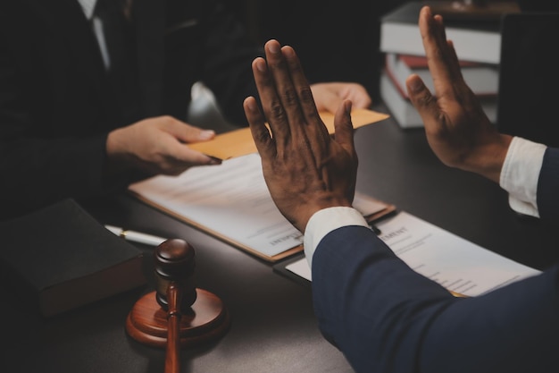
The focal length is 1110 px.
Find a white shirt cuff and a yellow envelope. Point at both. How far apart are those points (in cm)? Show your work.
White shirt cuff: at (522, 174), depth ~ 133.5 cm
Yellow envelope: at (247, 143), depth ~ 134.5 cm
Difference across the image ~ 33.4 cm
Depth difference = 134.5 - 133.5 = 1.0 cm
Total distance = sqrt(difference across the image**2 + depth difference**2) = sqrt(33.4**2 + 1.0**2) = 33.4 cm
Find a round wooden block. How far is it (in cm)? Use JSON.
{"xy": [190, 326], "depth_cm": 115.5}
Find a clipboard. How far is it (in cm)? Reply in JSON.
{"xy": [236, 194], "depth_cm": 146.3}
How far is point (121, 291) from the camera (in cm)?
123.4
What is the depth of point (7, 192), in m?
1.506
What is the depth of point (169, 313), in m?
1.134
